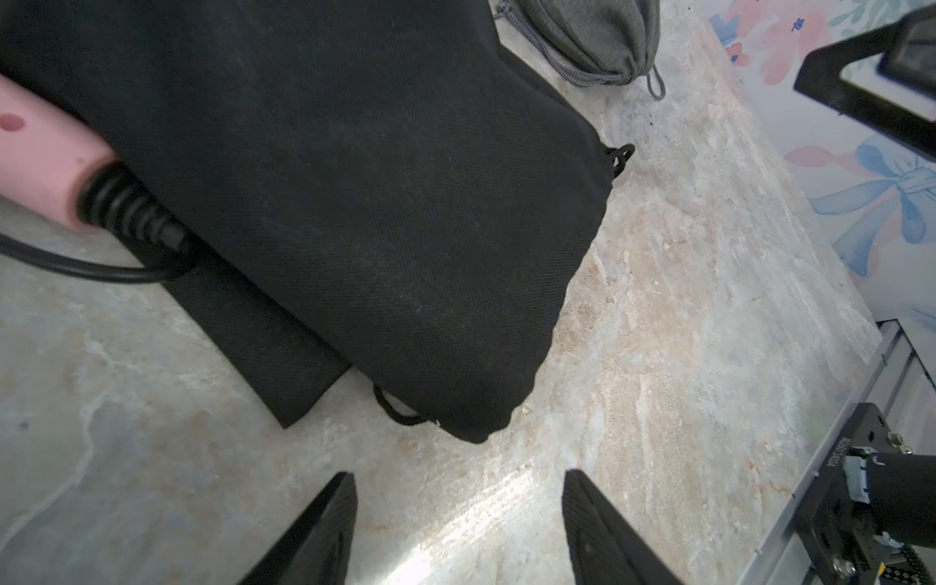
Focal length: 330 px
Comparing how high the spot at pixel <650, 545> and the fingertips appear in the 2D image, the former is lower.
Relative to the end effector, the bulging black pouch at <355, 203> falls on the left.
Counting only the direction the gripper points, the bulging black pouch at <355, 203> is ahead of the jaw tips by 2 inches.
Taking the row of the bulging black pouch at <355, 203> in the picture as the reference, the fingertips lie below it.
